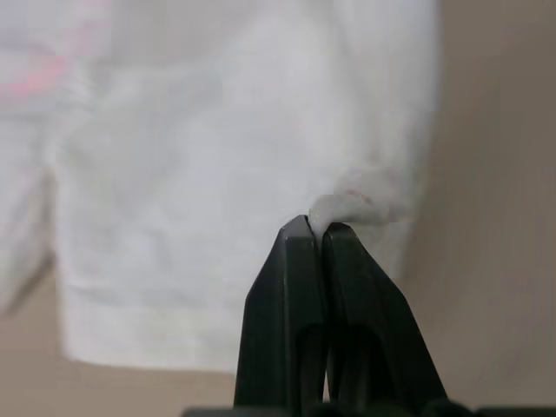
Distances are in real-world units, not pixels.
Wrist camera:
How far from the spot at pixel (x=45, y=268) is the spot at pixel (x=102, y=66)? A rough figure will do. In the real scene, the spot at pixel (x=102, y=66) and the spot at pixel (x=45, y=268) are separated by 5 in, point to point.
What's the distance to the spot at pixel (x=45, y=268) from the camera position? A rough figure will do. In this image, the depth of the spot at pixel (x=45, y=268) is roughly 8 in.
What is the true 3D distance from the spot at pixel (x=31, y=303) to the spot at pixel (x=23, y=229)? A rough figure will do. The actual distance between the spot at pixel (x=31, y=303) and the spot at pixel (x=23, y=229) is close to 2 in.
